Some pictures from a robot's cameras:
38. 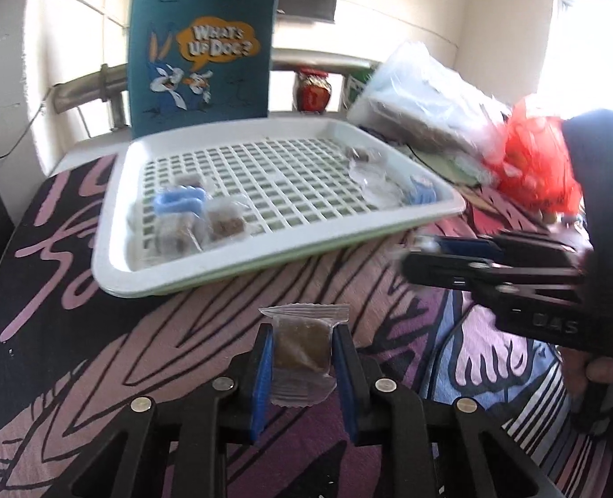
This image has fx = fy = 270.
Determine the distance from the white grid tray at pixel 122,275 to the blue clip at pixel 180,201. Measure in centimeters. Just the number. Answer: 7.9
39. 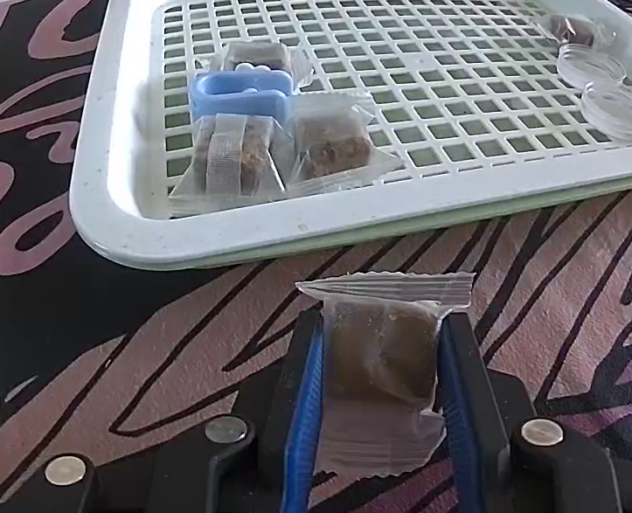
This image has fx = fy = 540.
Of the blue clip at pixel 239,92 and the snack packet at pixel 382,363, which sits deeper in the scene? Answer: blue clip
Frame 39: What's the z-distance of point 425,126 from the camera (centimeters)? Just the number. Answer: 22.4
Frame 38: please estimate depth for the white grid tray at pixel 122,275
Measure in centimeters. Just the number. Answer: 12.3
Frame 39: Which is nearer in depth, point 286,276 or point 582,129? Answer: point 286,276
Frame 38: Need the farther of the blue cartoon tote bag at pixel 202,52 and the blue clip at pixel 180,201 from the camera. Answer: blue cartoon tote bag
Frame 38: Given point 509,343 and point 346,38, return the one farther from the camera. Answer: point 346,38
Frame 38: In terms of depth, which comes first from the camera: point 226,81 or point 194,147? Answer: point 194,147
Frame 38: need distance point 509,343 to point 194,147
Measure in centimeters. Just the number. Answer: 38.6
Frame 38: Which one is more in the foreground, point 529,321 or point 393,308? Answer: point 529,321
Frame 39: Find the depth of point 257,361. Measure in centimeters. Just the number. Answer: 16.2
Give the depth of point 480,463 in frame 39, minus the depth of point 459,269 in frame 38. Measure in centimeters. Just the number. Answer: -5.0
